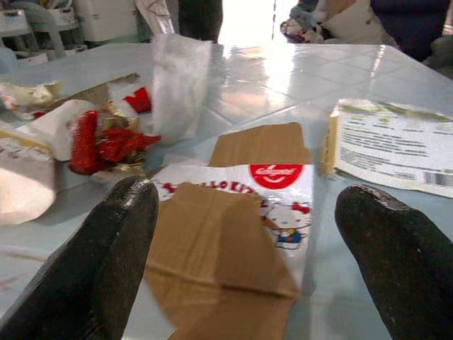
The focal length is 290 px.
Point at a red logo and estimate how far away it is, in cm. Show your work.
Location: (271, 176)
Opposite edges: (253, 177), (298, 177)
Size in the image = 298 − 253 = 45 px
Physical size ≈ 2.8 cm
Depth = focal length × physical size ÷ size in the image = 290 × 2.8 ÷ 45 = 18.0 cm
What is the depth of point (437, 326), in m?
0.060
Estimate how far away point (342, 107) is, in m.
0.290
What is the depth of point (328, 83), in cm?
42.6
